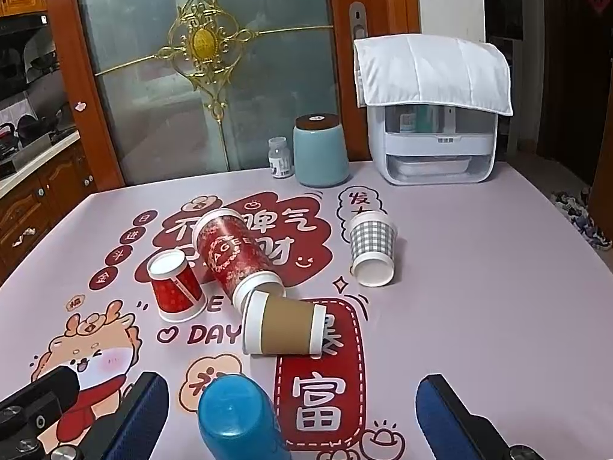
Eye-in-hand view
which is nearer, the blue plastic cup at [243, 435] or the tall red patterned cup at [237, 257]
the blue plastic cup
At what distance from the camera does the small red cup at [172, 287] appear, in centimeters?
around 45.2 cm
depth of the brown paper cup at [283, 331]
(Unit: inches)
around 15.0 in
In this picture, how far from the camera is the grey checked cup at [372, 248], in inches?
around 18.2 in
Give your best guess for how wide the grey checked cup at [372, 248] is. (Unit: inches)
around 2.4 in
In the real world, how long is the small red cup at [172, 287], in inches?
around 3.8 in
